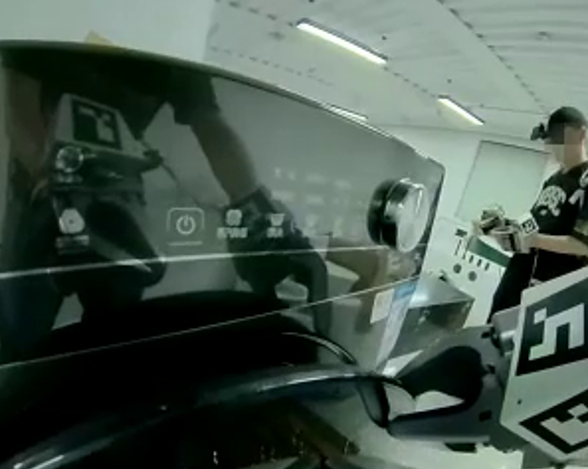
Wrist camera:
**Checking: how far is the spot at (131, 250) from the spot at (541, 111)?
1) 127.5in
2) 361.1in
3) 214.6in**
3) 214.6in

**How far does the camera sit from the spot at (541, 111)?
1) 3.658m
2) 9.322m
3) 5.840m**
1) 3.658m

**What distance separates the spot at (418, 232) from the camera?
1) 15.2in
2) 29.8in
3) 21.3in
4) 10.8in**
4) 10.8in

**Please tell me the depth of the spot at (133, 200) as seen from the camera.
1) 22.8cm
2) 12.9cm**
2) 12.9cm

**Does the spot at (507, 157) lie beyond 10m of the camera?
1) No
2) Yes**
1) No

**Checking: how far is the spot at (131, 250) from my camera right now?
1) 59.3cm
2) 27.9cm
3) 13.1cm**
3) 13.1cm

